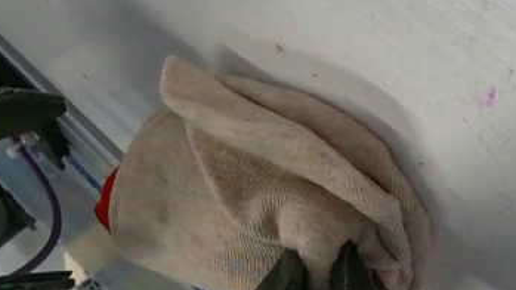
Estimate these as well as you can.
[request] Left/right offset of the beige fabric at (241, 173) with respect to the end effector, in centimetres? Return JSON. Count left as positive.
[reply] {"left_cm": 2}
